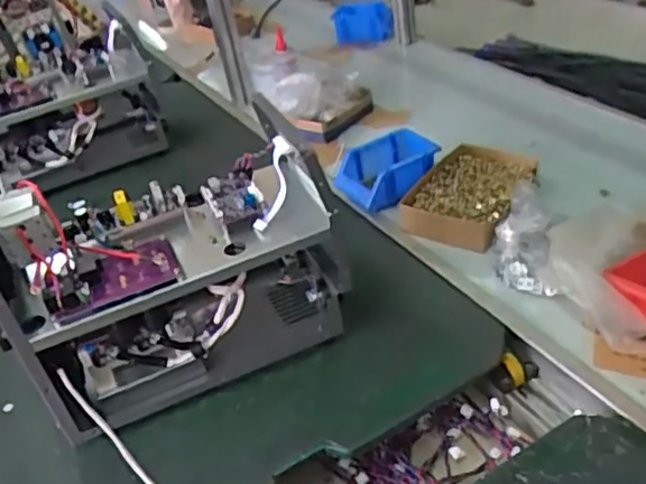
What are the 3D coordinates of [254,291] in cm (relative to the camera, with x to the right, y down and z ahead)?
(-9.3, 6.7, 91.5)

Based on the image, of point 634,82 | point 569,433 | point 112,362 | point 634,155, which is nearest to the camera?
point 569,433

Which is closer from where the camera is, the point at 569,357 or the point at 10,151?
the point at 569,357

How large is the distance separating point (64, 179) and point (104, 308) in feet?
2.21

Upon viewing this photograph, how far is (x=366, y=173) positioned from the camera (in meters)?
1.15

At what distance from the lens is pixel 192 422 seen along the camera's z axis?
2.693 ft

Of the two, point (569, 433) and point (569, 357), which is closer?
point (569, 433)

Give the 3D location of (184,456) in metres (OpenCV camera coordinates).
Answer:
(-0.155, 0.241, 0.763)

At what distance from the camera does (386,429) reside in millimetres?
748

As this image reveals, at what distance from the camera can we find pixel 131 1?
7.476 ft

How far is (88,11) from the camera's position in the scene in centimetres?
233.8

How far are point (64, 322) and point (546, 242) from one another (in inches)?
23.87

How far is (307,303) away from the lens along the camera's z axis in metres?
0.89

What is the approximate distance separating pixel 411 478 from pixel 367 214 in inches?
17.82

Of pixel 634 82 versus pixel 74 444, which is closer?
pixel 74 444

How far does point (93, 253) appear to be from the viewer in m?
0.75

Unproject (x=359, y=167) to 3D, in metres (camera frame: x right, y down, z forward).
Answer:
(0.061, -0.125, 1.139)

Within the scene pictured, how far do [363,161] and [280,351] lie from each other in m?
0.41

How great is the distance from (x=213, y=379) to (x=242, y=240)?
0.19 metres

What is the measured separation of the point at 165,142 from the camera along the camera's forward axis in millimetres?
1351

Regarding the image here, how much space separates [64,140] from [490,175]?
787 mm

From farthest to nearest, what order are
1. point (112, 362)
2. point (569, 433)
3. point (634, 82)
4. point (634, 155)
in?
point (634, 82), point (634, 155), point (112, 362), point (569, 433)

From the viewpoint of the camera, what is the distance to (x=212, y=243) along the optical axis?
781mm
